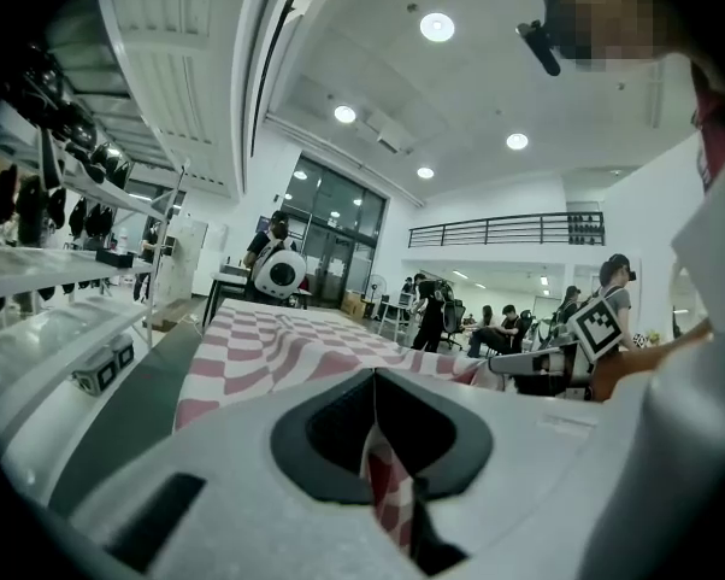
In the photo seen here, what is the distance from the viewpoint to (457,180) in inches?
205.88

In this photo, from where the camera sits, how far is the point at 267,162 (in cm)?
386.7

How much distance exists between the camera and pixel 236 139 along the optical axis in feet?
5.502

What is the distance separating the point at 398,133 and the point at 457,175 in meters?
2.583

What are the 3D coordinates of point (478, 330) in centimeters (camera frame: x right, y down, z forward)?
(198.7, 72.3, 277.2)

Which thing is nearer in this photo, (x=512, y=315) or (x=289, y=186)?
(x=512, y=315)

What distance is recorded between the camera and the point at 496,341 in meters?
2.513

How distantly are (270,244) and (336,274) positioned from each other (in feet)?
14.258

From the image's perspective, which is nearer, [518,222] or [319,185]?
[518,222]

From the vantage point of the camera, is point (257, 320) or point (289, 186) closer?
point (257, 320)

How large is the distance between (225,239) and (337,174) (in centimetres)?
391.8

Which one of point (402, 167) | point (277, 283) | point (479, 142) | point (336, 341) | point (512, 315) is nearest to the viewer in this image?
point (336, 341)

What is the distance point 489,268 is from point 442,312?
341.1cm

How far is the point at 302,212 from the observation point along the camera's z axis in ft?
16.050

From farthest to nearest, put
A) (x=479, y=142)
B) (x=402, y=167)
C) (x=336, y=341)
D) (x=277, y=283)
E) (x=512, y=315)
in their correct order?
(x=402, y=167), (x=479, y=142), (x=512, y=315), (x=277, y=283), (x=336, y=341)

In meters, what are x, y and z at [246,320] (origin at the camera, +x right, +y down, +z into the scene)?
(-0.476, 0.127, 0.676)

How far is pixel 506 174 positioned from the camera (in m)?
4.055

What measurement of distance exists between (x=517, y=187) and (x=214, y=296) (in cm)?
697.8

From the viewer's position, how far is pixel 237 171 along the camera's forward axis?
2.498 m

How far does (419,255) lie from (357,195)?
9.906 feet

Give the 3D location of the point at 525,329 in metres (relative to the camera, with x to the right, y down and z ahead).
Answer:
(2.580, 0.664, 2.269)

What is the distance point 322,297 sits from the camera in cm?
554.5

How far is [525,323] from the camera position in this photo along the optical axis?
2.285 meters
